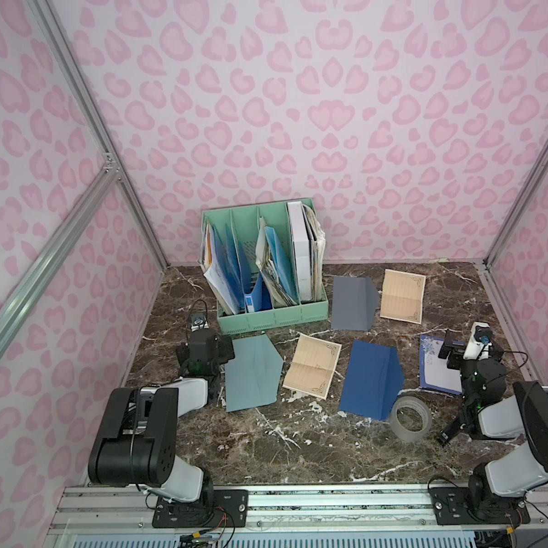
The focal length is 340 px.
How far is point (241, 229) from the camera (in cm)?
106.9
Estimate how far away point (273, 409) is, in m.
0.897
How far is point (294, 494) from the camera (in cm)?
78.6
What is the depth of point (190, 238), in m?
1.187
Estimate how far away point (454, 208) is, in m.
1.108
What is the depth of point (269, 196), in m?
1.073
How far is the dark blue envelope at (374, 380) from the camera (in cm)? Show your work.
Edges: (345, 375), (402, 386)
Physical span: about 15.5 cm
Span in the image = sqrt((402 - 345)^2 + (386 - 375)^2) = 58 px
Depth = focal length * physical span / span in the image = 340 * 15.5 / 58 = 90.9 cm
